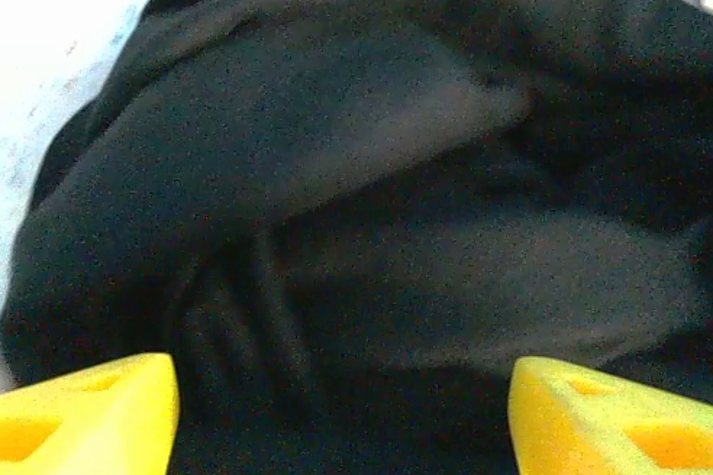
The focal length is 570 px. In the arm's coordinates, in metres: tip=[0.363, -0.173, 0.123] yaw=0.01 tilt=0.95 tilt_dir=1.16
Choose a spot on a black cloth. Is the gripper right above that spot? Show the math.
Black cloth: at (368, 171)
Where the gripper would land: (252, 387)
Offset right in the picture ≈ 0.017 m
Offset up in the picture ≈ 0.048 m
Picture right, in the arm's axes = (cos(yaw), sin(yaw)) = (cos(0.01), sin(0.01)) = (1.000, 0.010)
Picture up, in the arm's axes = (-sin(yaw), cos(yaw)) = (-0.010, 1.000)
Move = offset right × picture right + offset up × picture up = 0.017 × (1.000, 0.010) + 0.048 × (-0.010, 1.000) = (0.017, 0.048) m
Goal = tip + move = (0.363, -0.173) + (0.017, 0.048) = (0.380, -0.125) m
Length of the move = √(0.017² + 0.048²) = 0.051 m
Lined up (within 0.02 m)? 0.051 ≥ 0.02, so no
